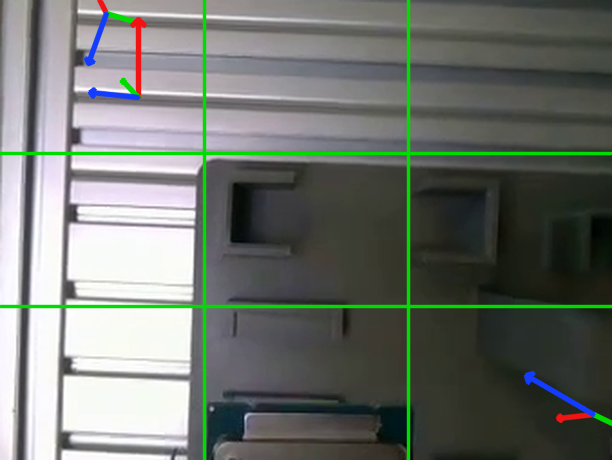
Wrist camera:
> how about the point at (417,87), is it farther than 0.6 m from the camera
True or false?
False.
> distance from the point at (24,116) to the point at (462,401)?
Roughly 0.27 m.
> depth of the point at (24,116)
Roughly 0.36 m.
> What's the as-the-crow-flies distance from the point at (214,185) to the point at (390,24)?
Roughly 0.12 m.
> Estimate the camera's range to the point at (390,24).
Roughly 0.38 m.
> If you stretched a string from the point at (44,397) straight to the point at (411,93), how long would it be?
Roughly 0.25 m.
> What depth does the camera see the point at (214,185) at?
Roughly 0.36 m.
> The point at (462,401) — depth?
Roughly 0.37 m.
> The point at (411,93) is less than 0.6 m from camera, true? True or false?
True.
